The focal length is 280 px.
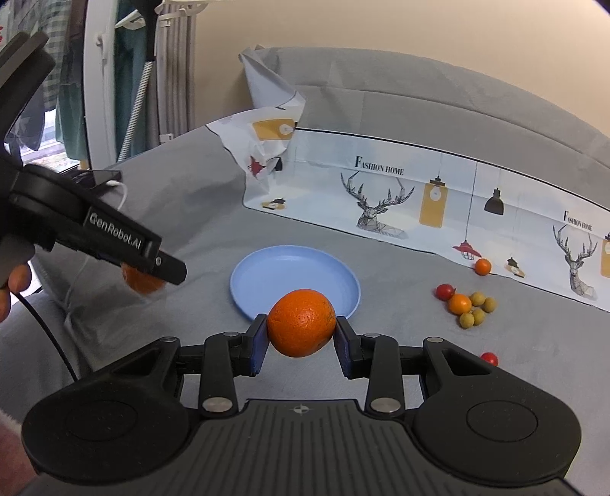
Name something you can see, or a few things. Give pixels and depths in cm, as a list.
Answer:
- plate (292,274): 47.4 cm

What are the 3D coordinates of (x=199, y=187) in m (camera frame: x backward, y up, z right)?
(-0.500, 0.128, -0.193)

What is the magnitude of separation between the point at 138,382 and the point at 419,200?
714mm

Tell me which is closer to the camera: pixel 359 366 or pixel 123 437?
pixel 123 437

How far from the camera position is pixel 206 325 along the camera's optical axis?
0.368m

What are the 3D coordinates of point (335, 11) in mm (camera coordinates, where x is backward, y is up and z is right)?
(-654, 772, 103)

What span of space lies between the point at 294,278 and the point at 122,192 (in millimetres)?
308

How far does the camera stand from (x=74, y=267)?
0.273m

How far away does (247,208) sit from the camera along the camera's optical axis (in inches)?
26.03

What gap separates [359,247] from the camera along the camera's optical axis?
57.1 centimetres

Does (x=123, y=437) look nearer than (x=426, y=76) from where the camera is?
Yes

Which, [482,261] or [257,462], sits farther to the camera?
[482,261]

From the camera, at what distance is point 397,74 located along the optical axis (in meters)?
0.592

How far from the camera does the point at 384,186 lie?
0.692m

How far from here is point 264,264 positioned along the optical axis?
480 mm

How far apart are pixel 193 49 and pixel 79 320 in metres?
1.085

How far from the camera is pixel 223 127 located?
61.1 cm

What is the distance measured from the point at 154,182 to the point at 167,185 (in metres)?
0.025
